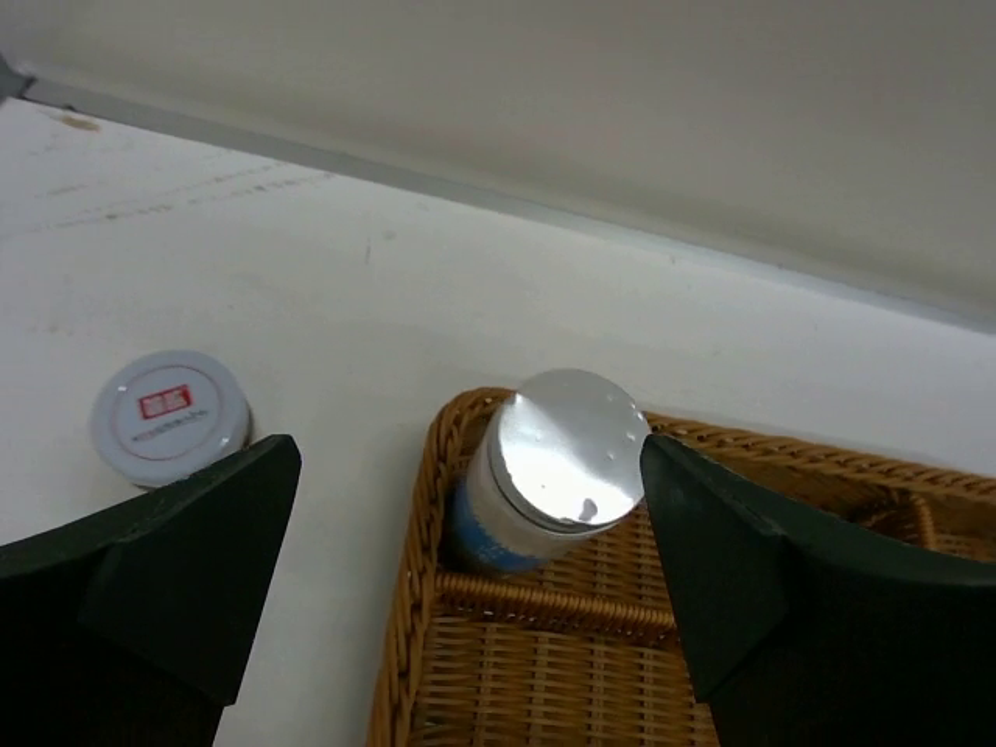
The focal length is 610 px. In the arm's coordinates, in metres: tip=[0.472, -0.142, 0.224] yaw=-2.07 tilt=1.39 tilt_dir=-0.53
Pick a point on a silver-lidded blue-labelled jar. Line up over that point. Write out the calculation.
Silver-lidded blue-labelled jar: at (564, 469)
Going straight down, the gripper lands at: (420, 572)
Gap right in the image ≈ 0.040 m
Gap up in the image ≈ 0.016 m
Image right, in the arm's axes = (cos(yaw), sin(yaw)) = (cos(-2.07), sin(-2.07)) = (-0.479, -0.878)
Image up, in the arm's axes = (-sin(yaw), cos(yaw)) = (0.878, -0.479)
Move = gap right × image right + gap up × image up = 0.040 × (-0.479, -0.878) + 0.016 × (0.878, -0.479) = (-0.005, -0.043) m
Goal = tip + move = (0.472, -0.142) + (-0.005, -0.043) = (0.467, -0.185) m
Length of the move = √((-0.005)² + (-0.043)²) = 0.043 m
Lined up to begin with (within 0.02 m)? 0.043 ≥ 0.02, so no
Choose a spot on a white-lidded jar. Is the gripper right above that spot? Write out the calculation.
White-lidded jar: at (170, 419)
Going straight down, the gripper lands at: (420, 572)
Gap right in the image ≈ -0.112 m
Gap up in the image ≈ 0.054 m
Image right, in the arm's axes = (cos(yaw), sin(yaw)) = (cos(-2.07), sin(-2.07)) = (-0.479, -0.878)
Image up, in the arm's axes = (-sin(yaw), cos(yaw)) = (0.878, -0.479)
Move = gap right × image right + gap up × image up = -0.112 × (-0.479, -0.878) + 0.054 × (0.878, -0.479) = (0.101, 0.072) m
Goal = tip + move = (0.472, -0.142) + (0.101, 0.072) = (0.573, -0.070) m
Length of the move = √(0.101² + 0.072²) = 0.124 m
Lined up (within 0.02 m)? 0.124 ≥ 0.02, so no
